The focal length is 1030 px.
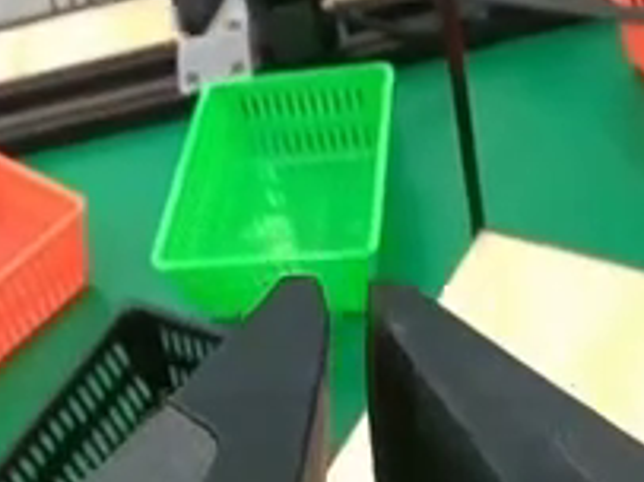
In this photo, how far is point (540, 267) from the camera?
478 mm

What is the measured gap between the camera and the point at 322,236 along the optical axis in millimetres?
571

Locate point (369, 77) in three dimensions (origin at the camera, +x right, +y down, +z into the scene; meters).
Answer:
(0.027, -0.095, 0.590)

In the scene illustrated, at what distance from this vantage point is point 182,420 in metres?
0.074

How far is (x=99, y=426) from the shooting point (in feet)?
1.606

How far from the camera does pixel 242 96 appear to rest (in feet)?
1.996

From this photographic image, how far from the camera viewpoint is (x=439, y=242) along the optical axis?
554 millimetres

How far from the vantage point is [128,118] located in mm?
686

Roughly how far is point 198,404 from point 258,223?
20.15 inches

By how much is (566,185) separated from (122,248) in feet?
0.837

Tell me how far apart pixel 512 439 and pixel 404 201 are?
0.513 meters

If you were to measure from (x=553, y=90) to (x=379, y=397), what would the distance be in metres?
0.553

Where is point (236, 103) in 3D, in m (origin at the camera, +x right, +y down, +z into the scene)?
(-0.052, -0.083, 0.611)

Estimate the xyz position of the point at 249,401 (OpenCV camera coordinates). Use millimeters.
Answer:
(-6, 12, 77)

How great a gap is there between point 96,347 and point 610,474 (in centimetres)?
43.4

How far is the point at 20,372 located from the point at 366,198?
212 millimetres

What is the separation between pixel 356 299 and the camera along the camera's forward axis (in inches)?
20.35

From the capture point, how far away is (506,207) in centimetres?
56.5
